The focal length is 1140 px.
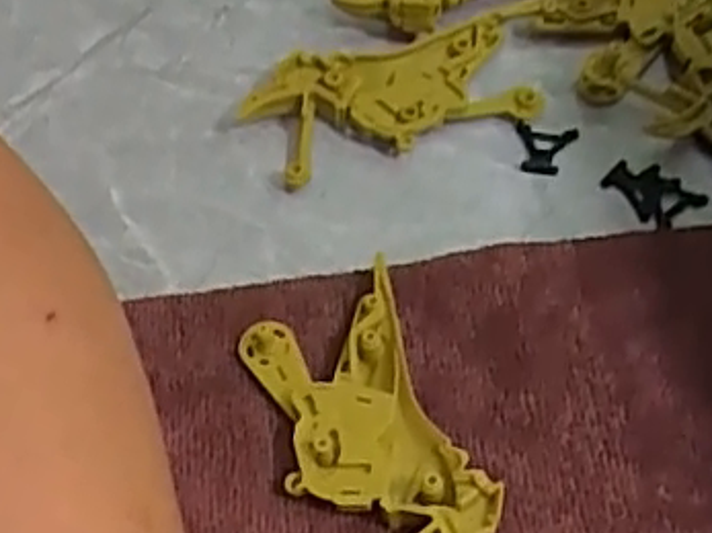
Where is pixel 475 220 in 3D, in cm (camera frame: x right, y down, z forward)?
(3.8, -1.5, 36.4)

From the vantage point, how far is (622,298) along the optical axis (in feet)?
1.106

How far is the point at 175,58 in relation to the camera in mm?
432

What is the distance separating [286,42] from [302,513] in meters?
0.194

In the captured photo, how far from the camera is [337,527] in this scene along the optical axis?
30.4 centimetres

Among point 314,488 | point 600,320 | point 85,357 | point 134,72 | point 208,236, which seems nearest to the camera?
point 85,357

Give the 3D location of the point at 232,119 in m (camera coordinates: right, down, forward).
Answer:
(-0.044, -0.052, 0.403)

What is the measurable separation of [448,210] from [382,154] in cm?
3.8

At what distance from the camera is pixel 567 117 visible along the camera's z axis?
1.285ft

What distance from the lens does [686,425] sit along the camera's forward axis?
12.26 inches

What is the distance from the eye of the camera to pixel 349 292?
351 mm

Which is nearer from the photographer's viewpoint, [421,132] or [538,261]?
[538,261]

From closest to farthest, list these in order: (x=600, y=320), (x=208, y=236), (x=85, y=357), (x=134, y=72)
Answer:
(x=85, y=357) < (x=600, y=320) < (x=208, y=236) < (x=134, y=72)

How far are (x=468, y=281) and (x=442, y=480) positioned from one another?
71 millimetres

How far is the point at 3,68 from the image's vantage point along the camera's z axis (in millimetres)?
426

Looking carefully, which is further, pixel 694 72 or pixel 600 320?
pixel 694 72

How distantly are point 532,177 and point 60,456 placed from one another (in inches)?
7.75

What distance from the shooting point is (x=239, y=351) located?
33.6 cm

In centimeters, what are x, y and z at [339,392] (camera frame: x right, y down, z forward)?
(-0.5, 3.5, 31.8)

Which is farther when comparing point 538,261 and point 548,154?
point 548,154

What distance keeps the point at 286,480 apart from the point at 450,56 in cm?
17.3

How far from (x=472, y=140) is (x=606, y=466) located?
0.428 feet

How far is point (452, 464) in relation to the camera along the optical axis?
11.85 inches
